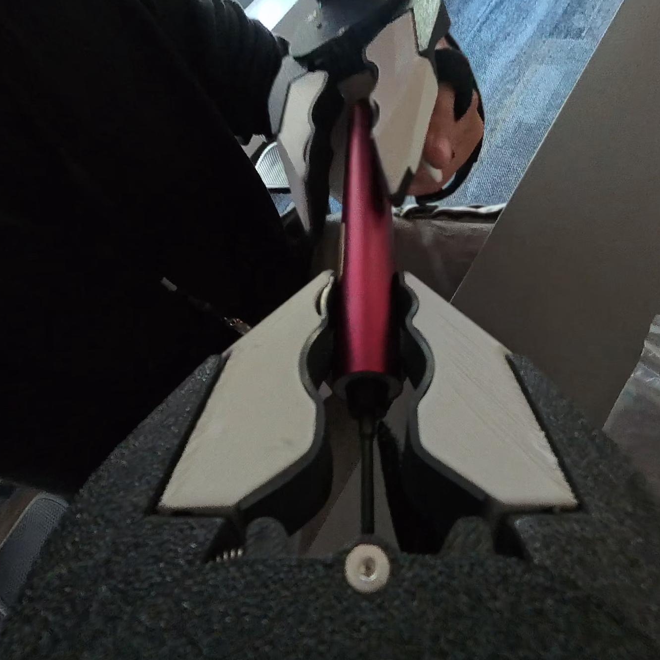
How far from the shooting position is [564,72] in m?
1.251

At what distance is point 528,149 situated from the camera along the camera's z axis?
46.59 inches

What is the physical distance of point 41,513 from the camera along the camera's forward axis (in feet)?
1.462

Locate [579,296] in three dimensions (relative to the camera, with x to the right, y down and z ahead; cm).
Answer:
(15.9, -2.1, 23.5)

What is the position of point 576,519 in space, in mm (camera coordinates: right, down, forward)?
(38, 29, 58)

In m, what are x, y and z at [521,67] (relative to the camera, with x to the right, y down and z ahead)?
(0.701, -0.949, 1.336)

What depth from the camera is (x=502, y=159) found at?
3.971ft

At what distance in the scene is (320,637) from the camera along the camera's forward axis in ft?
0.155

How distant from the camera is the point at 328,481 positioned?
7.8 cm

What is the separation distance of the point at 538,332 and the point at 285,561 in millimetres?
230

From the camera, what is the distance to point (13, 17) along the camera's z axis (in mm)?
269

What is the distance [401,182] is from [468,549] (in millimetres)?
120

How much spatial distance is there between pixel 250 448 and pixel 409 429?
29 mm

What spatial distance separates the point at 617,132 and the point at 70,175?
0.406 m

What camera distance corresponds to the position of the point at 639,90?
0.905 feet

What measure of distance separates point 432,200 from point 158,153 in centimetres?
23.3

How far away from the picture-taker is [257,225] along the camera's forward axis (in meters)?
0.439
